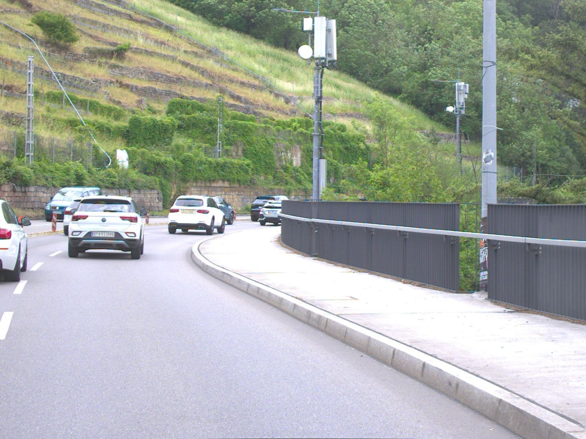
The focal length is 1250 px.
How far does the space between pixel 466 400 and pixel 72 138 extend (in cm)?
7091

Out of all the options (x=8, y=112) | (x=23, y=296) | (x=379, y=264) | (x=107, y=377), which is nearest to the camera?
(x=107, y=377)

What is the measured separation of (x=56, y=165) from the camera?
69822mm

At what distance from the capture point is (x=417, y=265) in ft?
68.3

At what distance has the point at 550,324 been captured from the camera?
13.7 meters

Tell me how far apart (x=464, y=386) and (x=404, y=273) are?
12.1 meters

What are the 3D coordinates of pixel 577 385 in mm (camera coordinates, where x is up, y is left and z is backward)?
(-1216, -2090, -9221)

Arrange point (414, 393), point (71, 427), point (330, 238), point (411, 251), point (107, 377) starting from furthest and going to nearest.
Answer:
point (330, 238), point (411, 251), point (107, 377), point (414, 393), point (71, 427)

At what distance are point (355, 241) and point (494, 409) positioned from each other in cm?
1674

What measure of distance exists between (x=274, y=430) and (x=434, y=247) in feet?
38.7

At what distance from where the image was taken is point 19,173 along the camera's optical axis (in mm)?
64372

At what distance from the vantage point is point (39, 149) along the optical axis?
68.5 metres

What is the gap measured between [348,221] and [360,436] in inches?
684

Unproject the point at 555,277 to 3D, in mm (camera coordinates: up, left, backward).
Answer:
(-689, -3123, -14922)

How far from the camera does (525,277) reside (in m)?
15.9

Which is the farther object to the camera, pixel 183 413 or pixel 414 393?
pixel 414 393

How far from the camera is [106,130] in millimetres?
75626

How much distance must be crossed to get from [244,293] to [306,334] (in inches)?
217

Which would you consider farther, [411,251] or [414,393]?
[411,251]

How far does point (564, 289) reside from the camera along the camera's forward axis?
1460 centimetres

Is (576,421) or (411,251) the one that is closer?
(576,421)

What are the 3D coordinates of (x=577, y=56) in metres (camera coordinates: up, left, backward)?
(3.84, -6.73, -29.68)

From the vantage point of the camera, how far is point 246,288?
2133 centimetres
